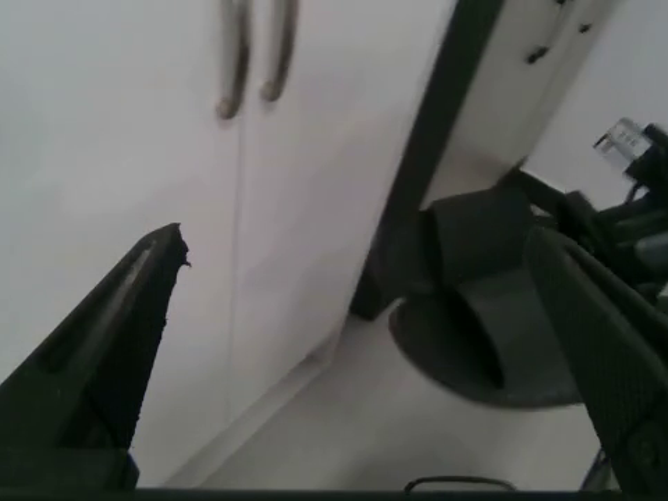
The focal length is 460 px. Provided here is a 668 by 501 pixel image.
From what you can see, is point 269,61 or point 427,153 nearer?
point 269,61

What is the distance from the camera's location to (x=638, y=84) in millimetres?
910

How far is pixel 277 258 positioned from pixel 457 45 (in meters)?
0.328

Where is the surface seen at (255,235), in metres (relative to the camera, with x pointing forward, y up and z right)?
(0.277, 0.009, -0.049)

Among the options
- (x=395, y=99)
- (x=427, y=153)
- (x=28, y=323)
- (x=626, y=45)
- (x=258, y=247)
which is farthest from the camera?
(x=626, y=45)

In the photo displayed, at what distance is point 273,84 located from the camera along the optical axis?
23.5cm

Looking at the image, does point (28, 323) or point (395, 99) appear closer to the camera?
point (28, 323)

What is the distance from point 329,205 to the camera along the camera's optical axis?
1.112 ft

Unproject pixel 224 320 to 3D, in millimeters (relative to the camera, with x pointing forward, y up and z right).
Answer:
(289, -45, -71)

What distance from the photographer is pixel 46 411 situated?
0.070m

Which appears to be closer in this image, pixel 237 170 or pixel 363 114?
pixel 237 170

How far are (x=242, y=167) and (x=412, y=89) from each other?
0.666 feet

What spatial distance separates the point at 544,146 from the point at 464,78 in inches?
26.75

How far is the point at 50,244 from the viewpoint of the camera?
0.549 ft

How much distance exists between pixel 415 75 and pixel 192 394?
0.300 meters

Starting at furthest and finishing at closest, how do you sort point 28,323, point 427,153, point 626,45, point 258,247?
point 626,45 → point 427,153 → point 258,247 → point 28,323

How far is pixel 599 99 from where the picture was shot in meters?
0.963

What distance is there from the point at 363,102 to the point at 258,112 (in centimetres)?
11.2

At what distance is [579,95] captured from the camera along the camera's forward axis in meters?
0.983

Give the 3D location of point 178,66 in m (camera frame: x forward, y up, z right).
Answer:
(0.184, 0.076, -0.064)

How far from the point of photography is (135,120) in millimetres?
177

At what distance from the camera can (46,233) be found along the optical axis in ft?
0.538

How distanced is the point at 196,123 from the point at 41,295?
97 mm
